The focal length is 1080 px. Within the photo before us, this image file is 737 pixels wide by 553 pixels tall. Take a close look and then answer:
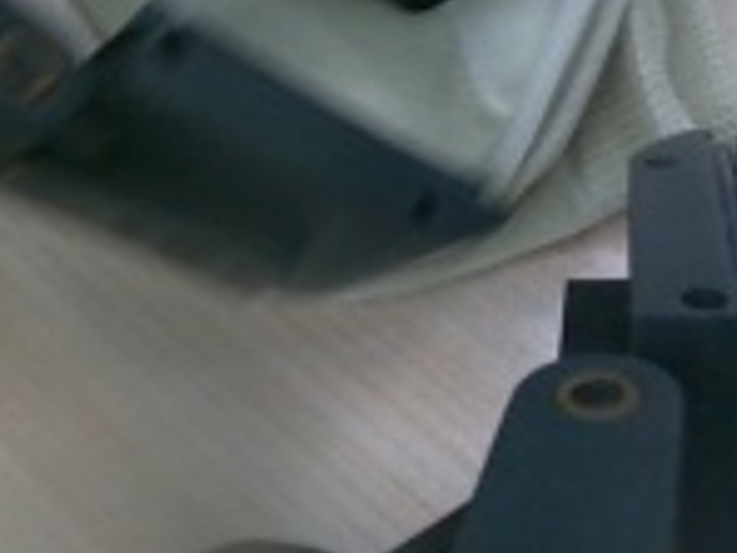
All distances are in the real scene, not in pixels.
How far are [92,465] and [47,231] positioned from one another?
3.1 centimetres

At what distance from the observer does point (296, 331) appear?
0.135m

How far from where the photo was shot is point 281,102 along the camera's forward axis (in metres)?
0.101

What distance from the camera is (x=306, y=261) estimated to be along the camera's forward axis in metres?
0.110

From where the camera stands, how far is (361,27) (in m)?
0.135

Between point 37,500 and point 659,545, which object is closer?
point 659,545

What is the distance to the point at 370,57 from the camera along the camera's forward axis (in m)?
0.134

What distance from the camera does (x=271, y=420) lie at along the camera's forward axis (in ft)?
0.430

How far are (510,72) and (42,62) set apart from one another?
5.4cm

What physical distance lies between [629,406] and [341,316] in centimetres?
7.7

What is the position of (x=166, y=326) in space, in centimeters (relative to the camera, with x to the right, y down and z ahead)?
(-2.3, 0.5, 13.9)

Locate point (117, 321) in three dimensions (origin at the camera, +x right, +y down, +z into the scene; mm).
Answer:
(-29, 5, 141)

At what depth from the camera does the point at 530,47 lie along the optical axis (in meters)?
0.122

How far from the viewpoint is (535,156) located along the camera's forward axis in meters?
0.117

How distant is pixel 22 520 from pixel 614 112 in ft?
0.261

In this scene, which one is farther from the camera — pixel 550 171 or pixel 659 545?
pixel 550 171

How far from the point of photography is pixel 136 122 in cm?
9.3

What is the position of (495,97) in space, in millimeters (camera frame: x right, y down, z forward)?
(15, -21, 123)
